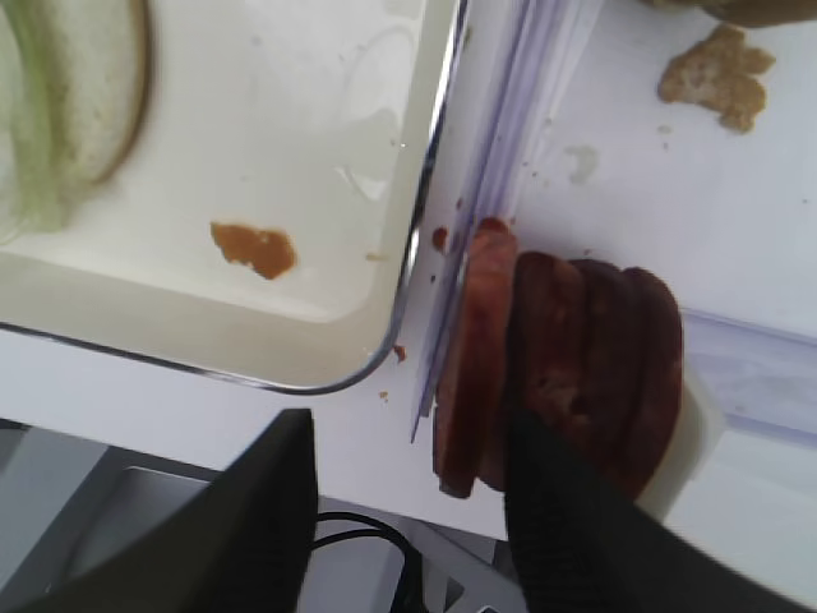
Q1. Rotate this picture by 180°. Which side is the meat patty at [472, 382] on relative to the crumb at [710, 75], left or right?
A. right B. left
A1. A. right

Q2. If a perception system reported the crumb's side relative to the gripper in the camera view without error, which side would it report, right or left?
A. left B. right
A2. B. right

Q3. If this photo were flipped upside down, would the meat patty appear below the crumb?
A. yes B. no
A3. B. no

